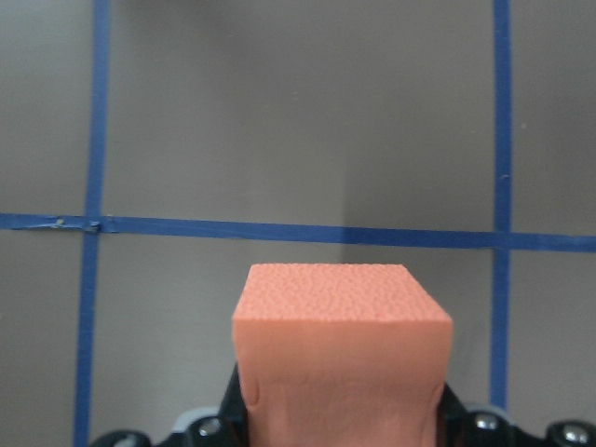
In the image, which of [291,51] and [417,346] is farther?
[291,51]

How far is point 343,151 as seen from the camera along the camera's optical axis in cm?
25.5

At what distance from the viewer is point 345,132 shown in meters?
0.256

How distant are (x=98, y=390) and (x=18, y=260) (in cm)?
9.3

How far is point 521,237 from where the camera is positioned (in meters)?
0.249

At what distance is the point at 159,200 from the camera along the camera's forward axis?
0.852ft

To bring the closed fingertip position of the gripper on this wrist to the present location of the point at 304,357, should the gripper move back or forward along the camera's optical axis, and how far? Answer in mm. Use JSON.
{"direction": "back", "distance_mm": 40}

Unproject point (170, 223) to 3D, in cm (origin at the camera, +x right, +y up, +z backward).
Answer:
(-7.7, 0.1, -25.9)

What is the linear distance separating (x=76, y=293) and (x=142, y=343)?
5.0 centimetres

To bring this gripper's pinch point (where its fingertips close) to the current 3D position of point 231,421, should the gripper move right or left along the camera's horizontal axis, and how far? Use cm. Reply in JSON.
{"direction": "left", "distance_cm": 3.0}

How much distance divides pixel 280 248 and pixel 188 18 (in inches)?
5.92

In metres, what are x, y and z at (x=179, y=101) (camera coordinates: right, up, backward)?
(-0.072, 0.075, -0.261)

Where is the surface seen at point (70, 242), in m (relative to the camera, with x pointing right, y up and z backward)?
(-0.138, -0.011, -0.261)

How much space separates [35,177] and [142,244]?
0.079 m

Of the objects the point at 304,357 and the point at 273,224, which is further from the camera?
the point at 273,224

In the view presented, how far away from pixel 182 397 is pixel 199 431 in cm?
16.3

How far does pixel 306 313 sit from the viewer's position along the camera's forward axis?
12.4cm

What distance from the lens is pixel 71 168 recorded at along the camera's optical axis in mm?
262

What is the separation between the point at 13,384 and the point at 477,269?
0.285m

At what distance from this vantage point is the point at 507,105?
25.2 centimetres

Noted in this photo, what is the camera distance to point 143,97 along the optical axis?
0.262 metres

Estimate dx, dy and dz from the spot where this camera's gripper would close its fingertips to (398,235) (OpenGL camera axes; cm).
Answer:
(4.5, 5.2, -9.2)

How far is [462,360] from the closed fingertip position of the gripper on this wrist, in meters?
0.122

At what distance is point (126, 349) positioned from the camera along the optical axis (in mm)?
258

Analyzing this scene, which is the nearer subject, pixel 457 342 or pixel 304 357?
pixel 304 357
